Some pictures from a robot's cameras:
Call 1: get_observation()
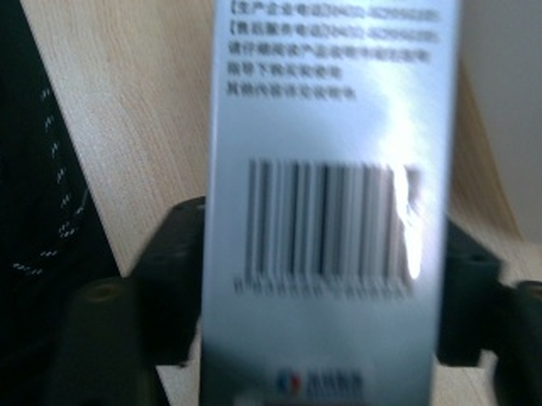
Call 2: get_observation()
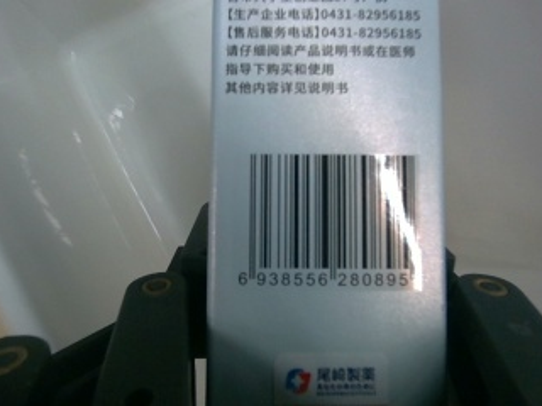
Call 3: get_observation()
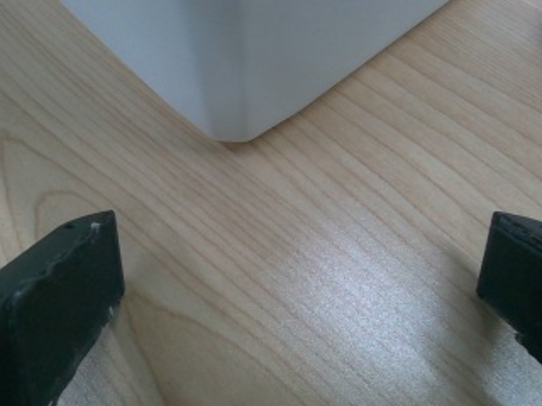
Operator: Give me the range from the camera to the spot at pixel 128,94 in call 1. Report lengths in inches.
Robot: roughly 5.4 in
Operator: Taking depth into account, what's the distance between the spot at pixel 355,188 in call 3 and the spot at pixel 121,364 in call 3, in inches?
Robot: roughly 3.1 in
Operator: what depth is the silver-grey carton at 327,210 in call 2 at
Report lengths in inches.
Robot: roughly 2.7 in
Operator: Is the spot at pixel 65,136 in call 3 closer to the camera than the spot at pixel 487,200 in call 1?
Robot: yes
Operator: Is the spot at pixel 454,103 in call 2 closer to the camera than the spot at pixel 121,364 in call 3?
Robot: no
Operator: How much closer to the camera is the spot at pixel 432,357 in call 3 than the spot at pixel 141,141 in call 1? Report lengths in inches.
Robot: 2.0 in
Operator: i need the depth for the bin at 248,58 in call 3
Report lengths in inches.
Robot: roughly 3.4 in
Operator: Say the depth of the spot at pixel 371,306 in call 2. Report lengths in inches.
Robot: roughly 2.7 in
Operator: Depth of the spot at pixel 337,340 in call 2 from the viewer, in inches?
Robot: roughly 2.7 in
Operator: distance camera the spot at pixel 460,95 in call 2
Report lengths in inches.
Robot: roughly 9.1 in
